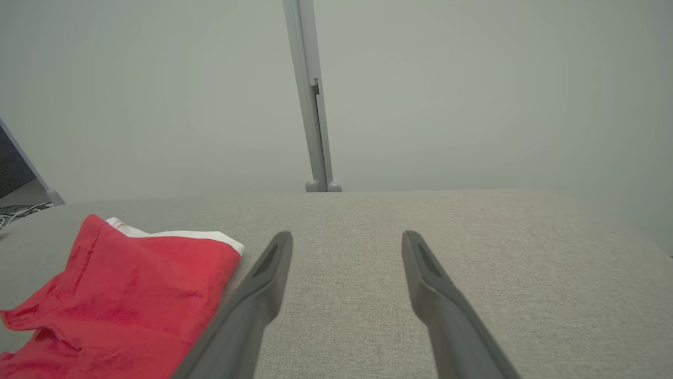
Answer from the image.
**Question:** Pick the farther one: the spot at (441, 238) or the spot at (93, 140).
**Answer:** The spot at (93, 140)

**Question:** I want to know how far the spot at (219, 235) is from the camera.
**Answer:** ~29.7 centimetres

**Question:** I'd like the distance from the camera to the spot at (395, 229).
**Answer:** ~34.1 centimetres

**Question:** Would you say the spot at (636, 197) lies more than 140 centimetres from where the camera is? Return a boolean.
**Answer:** False

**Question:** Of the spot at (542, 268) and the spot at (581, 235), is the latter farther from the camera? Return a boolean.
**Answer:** True

